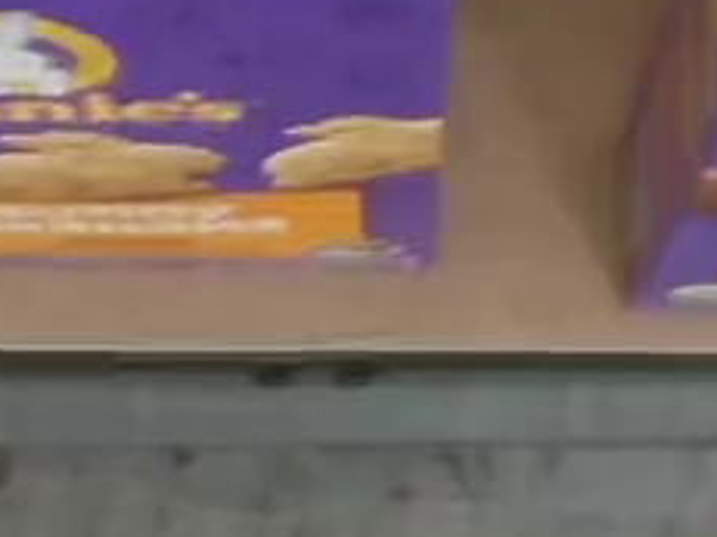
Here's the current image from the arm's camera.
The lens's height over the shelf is 452 mm.
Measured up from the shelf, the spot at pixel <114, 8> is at 188 mm.
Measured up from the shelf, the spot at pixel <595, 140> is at 0 mm.
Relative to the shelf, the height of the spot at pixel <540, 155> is 0 mm.
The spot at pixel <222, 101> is 145 mm above the shelf.
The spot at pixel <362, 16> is 183 mm above the shelf.
